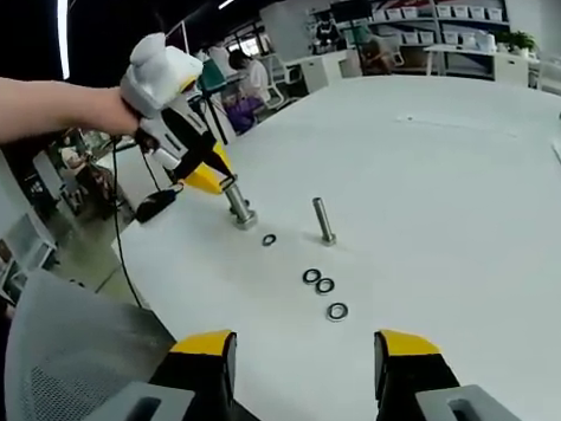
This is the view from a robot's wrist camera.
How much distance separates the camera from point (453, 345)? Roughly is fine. 14cm
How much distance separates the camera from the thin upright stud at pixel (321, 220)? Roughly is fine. 26cm
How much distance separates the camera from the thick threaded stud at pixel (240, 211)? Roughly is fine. 34cm
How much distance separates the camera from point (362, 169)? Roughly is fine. 38cm
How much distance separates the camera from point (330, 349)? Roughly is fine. 18cm
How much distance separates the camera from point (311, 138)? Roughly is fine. 54cm
